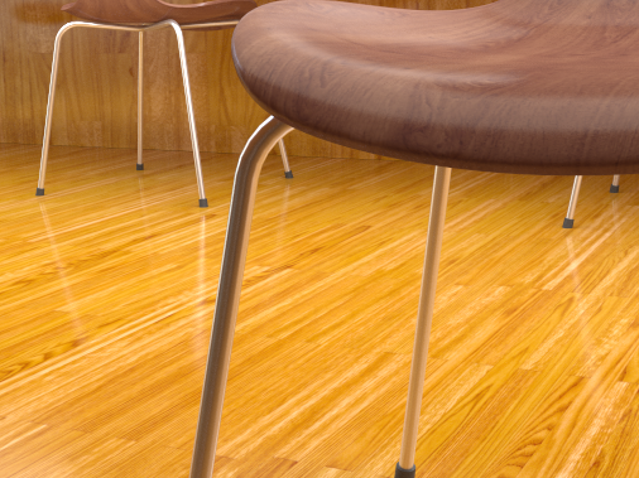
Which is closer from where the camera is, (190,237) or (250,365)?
(250,365)

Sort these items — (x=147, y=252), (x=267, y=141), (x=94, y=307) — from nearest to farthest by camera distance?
(x=267, y=141), (x=94, y=307), (x=147, y=252)

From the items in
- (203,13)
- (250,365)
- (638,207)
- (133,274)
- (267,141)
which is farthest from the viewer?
(203,13)

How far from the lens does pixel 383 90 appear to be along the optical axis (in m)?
0.52

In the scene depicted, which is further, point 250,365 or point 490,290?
point 490,290

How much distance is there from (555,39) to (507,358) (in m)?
0.59

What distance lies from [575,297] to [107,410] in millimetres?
668

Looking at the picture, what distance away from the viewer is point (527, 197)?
2201mm

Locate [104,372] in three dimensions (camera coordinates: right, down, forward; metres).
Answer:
(-0.24, 0.15, 1.24)

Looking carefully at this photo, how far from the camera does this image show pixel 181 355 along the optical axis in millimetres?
1295

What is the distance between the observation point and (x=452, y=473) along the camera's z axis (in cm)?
96

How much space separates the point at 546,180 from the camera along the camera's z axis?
7.81 feet

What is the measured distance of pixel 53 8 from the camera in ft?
10.1

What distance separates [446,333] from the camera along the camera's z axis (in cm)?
135

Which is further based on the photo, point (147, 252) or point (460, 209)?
point (460, 209)

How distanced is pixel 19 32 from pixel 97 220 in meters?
1.26

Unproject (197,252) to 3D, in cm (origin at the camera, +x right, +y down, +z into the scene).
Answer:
(-20, 2, 181)

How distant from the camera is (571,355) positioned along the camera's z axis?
125cm

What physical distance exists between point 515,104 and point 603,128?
0.14 feet

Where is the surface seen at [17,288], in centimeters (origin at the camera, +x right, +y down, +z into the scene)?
(-44, 7, 162)

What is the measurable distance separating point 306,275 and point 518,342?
427 mm

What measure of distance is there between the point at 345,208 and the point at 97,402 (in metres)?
1.05

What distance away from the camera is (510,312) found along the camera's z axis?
4.68 feet
